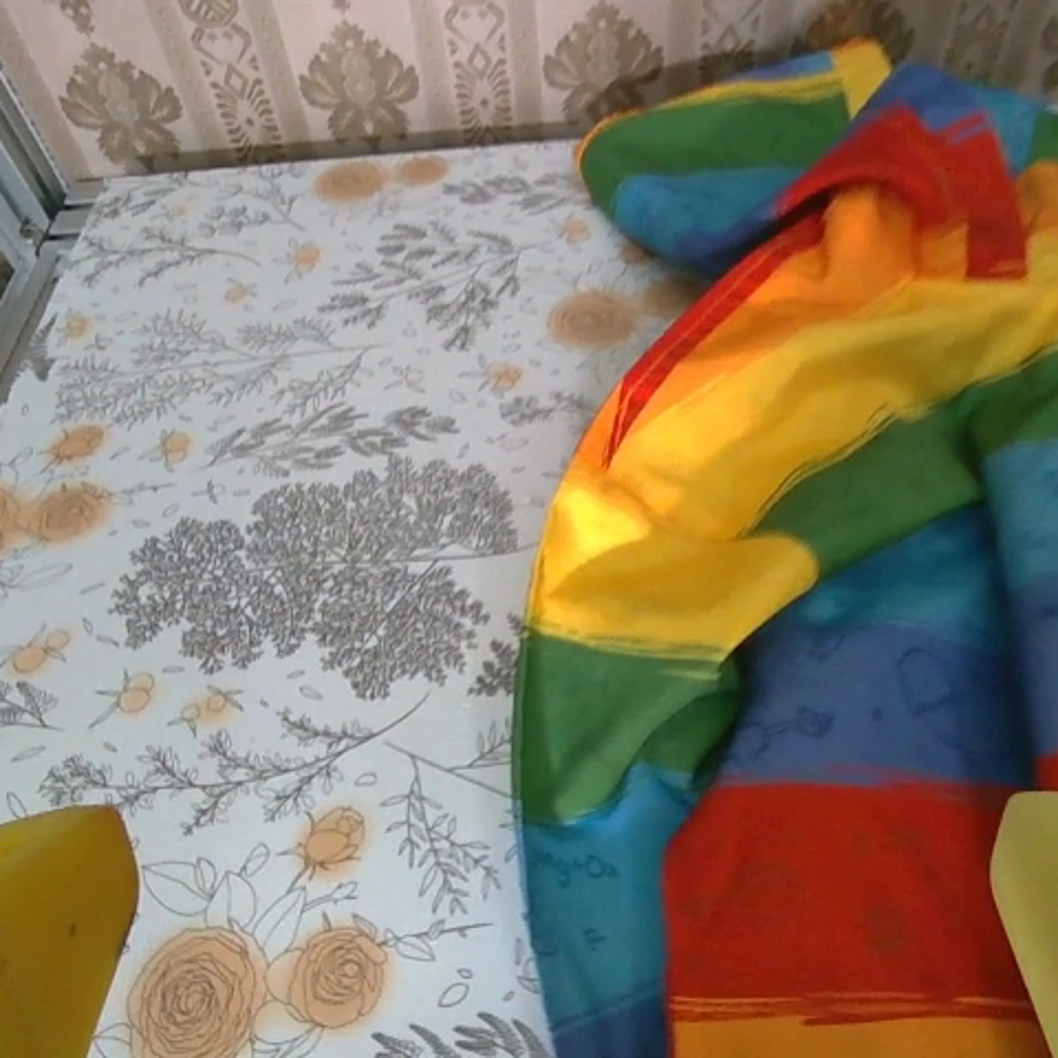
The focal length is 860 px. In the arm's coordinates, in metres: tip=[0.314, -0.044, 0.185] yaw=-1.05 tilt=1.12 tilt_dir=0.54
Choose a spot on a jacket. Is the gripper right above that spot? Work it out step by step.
Jacket: at (893, 508)
Where the gripper would land: (602, 1055)
Offset right in the picture ≈ 0.103 m
Offset up in the picture ≈ 0.147 m
Picture right, in the arm's axes = (cos(yaw), sin(yaw)) = (cos(-1.05), sin(-1.05)) = (0.498, -0.867)
Picture up, in the arm's axes = (-sin(yaw), cos(yaw)) = (0.867, 0.498)
Move = offset right × picture right + offset up × picture up = 0.103 × (0.498, -0.867) + 0.147 × (0.867, 0.498) = (0.179, -0.016) m
Target = tip + move = (0.314, -0.044) + (0.179, -0.016) = (0.493, -0.060) m
Distance to move = √(0.179² + (-0.016)²) = 0.180 m
Lined up (within 0.02 m)? 0.180 ≥ 0.02, so no
